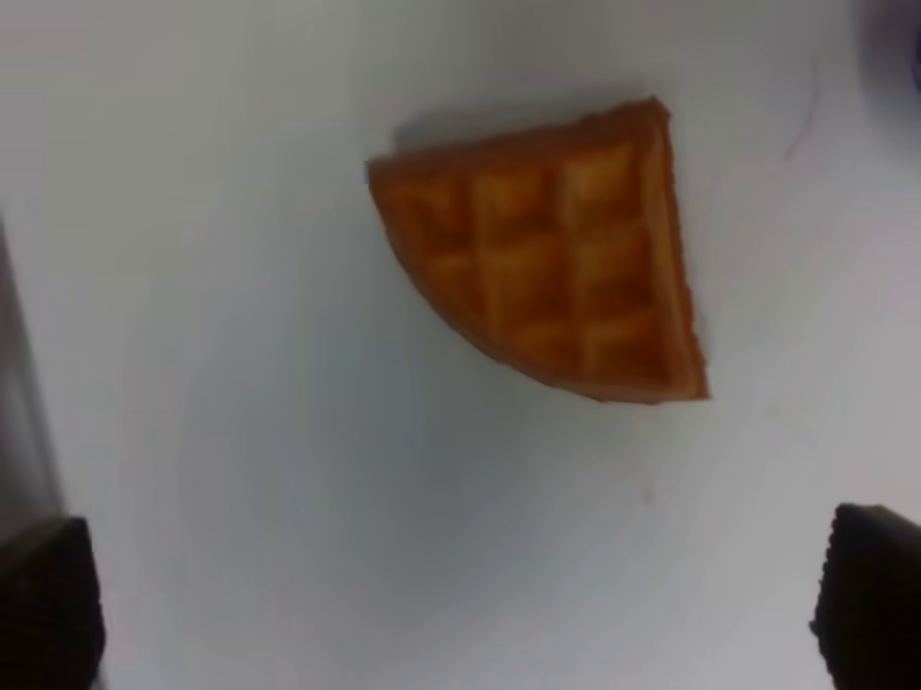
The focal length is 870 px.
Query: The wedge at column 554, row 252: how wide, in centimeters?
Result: 7.2cm.
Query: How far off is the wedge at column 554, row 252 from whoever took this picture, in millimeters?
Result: 231mm.
